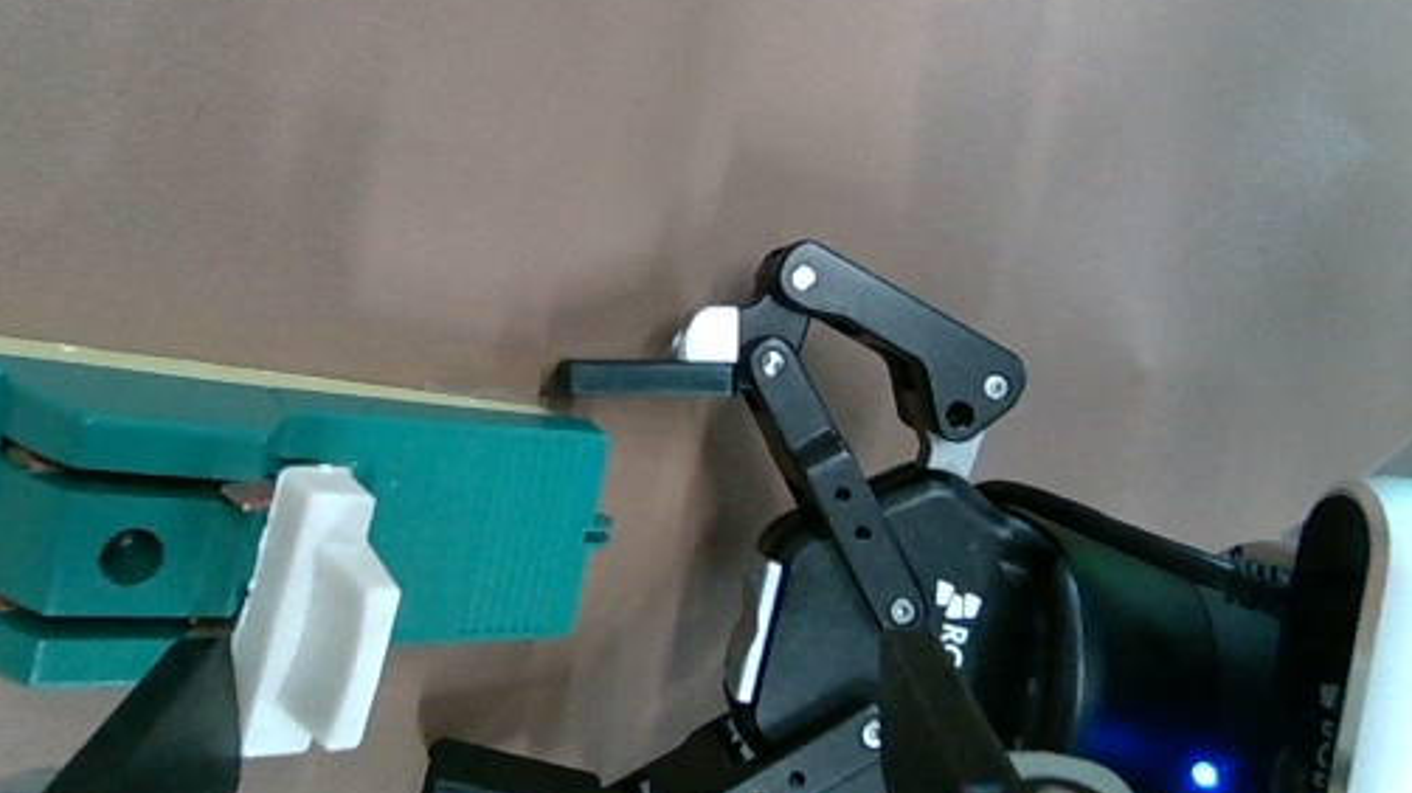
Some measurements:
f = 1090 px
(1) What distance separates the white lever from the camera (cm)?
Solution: 15 centimetres
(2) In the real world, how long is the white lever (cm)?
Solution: 4 centimetres
